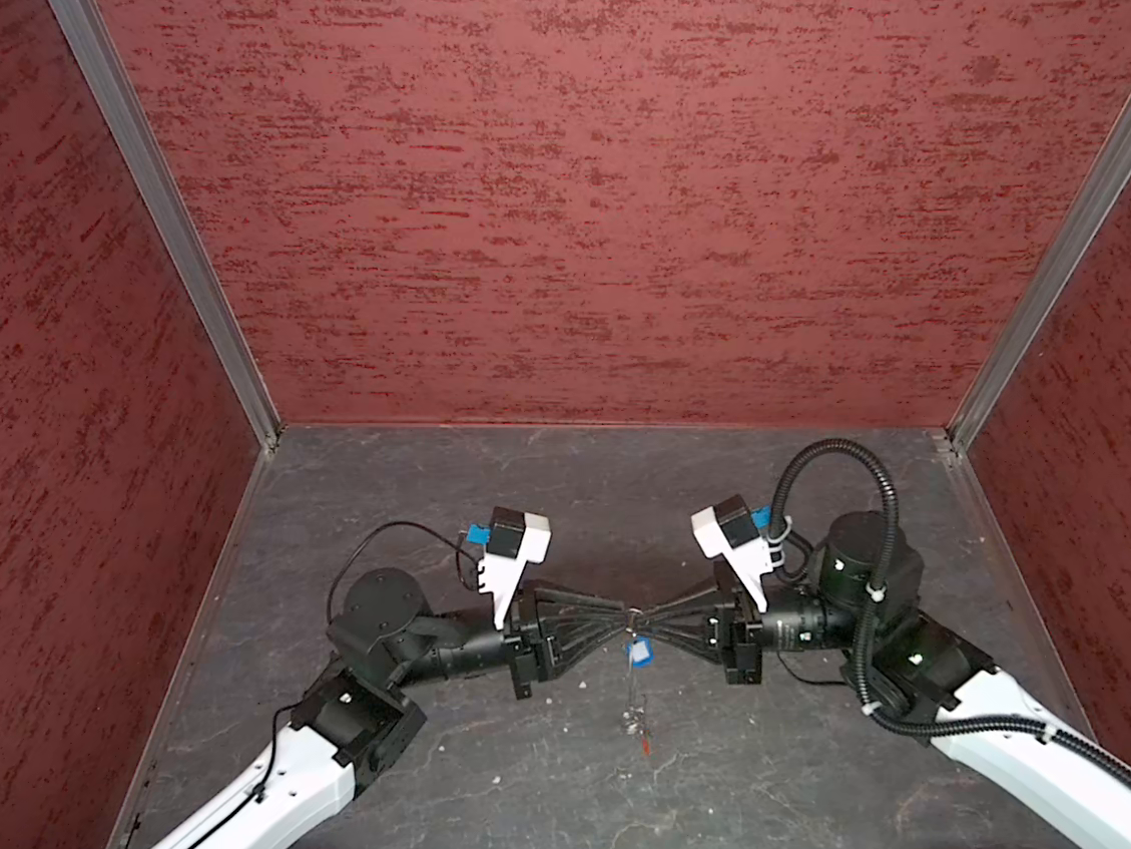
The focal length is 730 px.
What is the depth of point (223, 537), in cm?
114.8
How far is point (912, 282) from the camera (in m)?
1.053
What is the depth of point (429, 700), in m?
0.932
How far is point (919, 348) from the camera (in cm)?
114.7
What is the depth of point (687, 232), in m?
0.984
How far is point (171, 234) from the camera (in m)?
0.965
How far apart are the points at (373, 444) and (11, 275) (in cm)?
56.3
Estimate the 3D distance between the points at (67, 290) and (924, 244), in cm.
106.1
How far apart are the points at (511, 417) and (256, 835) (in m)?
0.874
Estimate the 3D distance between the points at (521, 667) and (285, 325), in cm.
78.3
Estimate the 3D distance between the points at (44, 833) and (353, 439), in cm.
67.0
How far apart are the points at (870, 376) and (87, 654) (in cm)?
115.8
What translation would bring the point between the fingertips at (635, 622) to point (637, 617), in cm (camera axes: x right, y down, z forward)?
0.1, -0.5, -0.6
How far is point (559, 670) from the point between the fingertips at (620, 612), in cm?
7.1
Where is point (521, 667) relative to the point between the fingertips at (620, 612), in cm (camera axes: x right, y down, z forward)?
-8.1, 3.5, -5.1
